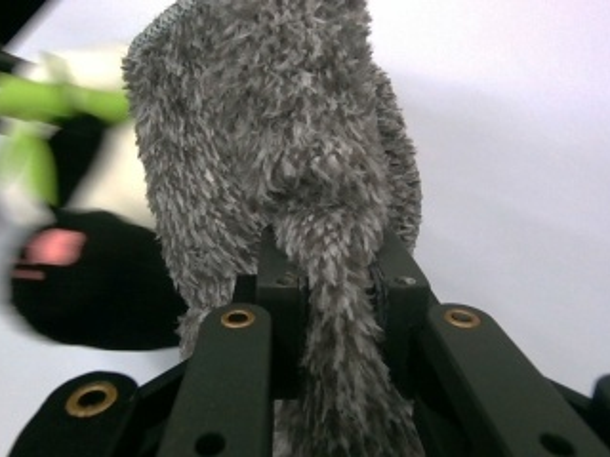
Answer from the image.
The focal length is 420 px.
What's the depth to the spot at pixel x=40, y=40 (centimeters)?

46.7

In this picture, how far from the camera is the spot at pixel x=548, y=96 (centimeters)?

23.1

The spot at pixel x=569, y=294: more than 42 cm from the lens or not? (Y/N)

N

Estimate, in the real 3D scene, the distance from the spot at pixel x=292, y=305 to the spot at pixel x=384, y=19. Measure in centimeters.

27.9

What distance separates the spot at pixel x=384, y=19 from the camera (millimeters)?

297

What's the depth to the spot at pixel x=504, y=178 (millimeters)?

221

